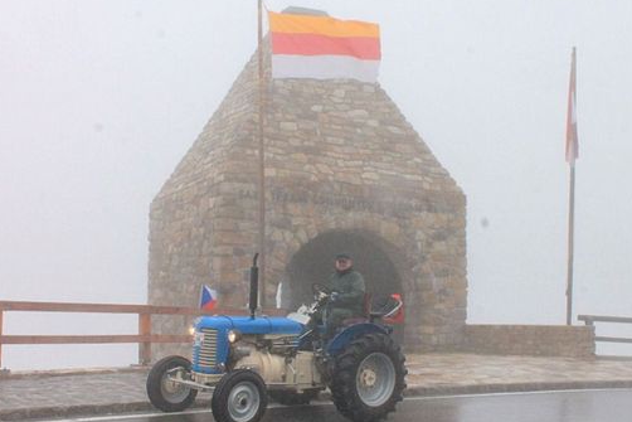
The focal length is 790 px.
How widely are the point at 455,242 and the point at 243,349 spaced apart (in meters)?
11.7

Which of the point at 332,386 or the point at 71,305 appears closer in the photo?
the point at 332,386

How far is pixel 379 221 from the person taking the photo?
1755cm

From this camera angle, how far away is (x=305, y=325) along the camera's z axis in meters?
8.14

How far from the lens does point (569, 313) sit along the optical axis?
61.8 ft

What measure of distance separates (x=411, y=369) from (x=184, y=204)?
7.14 metres

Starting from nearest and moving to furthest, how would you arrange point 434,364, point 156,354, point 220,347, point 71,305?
point 220,347, point 71,305, point 434,364, point 156,354

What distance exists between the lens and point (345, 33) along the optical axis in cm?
1468

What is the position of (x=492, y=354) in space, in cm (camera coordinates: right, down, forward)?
(395, 321, 1761)

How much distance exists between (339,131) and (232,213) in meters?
3.67

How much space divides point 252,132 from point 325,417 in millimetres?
9628

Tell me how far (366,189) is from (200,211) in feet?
12.1

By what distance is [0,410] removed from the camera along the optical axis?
24.2 ft

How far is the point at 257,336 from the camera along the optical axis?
7.80m

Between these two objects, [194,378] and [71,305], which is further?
[71,305]

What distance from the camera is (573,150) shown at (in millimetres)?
20133

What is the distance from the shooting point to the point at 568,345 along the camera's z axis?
56.6 ft

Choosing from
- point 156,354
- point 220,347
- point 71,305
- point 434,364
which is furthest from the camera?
point 156,354

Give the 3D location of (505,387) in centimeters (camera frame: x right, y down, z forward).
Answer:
(270, 251, 1121)

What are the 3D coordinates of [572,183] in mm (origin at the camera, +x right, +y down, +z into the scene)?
(6369, -685, 19790)

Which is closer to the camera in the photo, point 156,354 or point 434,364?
point 434,364

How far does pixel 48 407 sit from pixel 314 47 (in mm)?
8778

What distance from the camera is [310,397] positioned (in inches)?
350
